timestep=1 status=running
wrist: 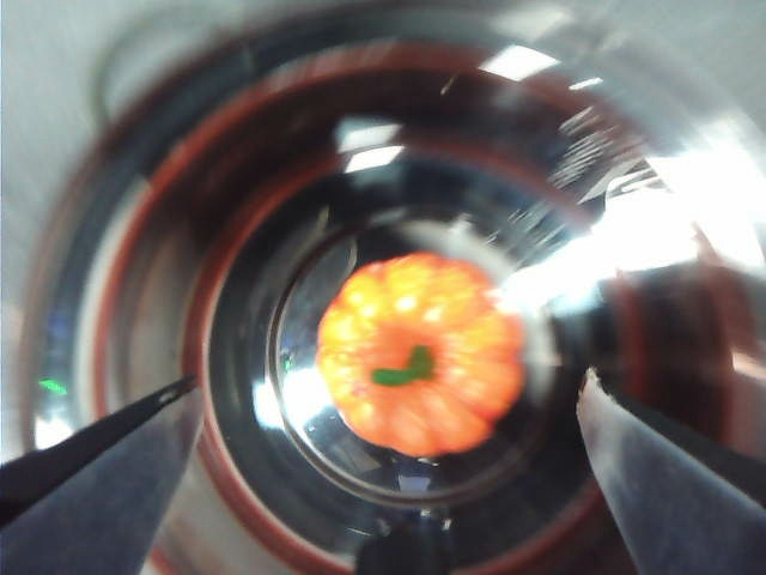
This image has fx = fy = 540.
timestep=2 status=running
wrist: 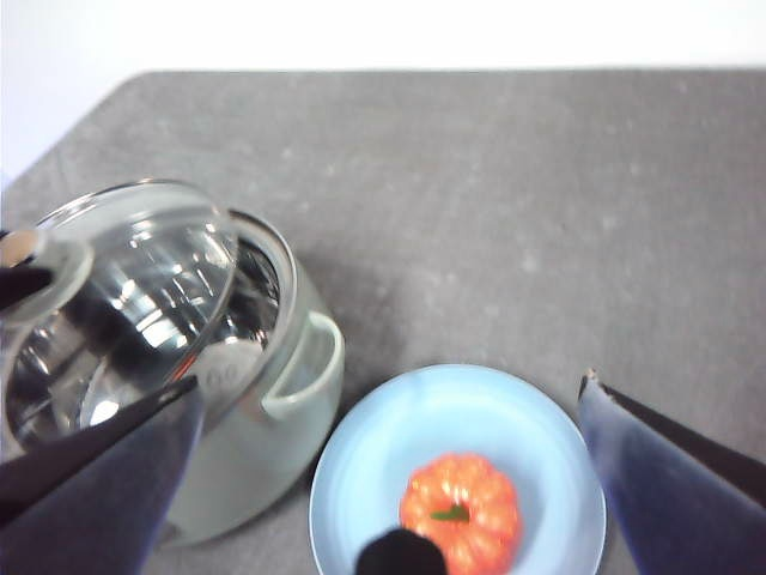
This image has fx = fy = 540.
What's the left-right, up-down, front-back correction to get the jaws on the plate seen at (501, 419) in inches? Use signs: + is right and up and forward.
3.3, -6.9, 9.2

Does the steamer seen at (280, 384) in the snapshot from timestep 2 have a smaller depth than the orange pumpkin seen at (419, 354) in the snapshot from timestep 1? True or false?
False

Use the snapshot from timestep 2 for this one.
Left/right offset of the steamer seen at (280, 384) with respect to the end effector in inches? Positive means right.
-2.8

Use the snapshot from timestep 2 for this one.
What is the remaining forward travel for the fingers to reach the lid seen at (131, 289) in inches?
12.3

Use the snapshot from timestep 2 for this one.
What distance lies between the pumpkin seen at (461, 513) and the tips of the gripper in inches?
9.0

